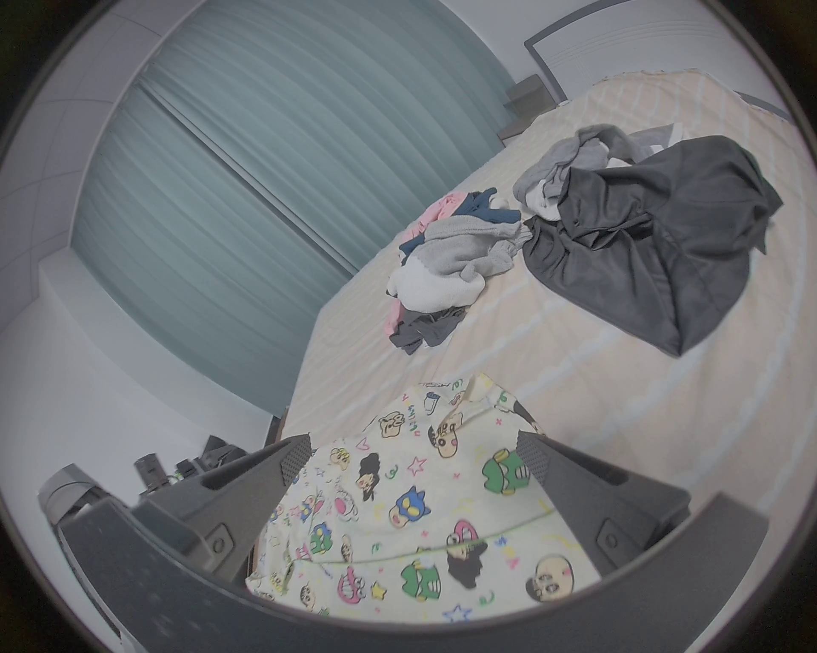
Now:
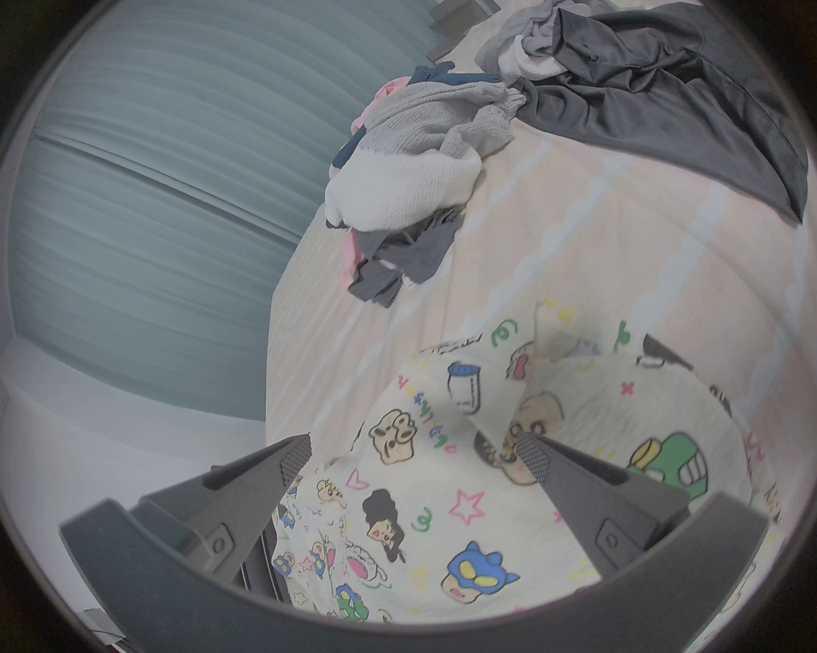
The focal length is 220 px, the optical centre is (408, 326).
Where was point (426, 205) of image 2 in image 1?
[444, 305]
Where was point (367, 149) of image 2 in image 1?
[420, 260]
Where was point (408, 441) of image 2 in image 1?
[398, 426]
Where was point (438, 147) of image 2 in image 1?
[460, 271]
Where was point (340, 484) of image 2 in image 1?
[351, 447]
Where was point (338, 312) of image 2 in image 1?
[376, 347]
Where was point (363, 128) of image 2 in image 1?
[422, 235]
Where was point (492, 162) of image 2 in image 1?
[494, 281]
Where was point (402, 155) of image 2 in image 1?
[437, 276]
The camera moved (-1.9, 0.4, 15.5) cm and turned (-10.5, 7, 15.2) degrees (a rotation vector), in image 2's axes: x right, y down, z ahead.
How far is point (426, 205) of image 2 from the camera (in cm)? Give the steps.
Same point in image 1: (444, 305)
Lens distortion: too large to triangulate
Depth by eye ≈ 18.6 cm
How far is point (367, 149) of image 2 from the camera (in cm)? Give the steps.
Same point in image 1: (420, 260)
Lens distortion: too large to triangulate
Depth by eye ≈ 17.8 cm
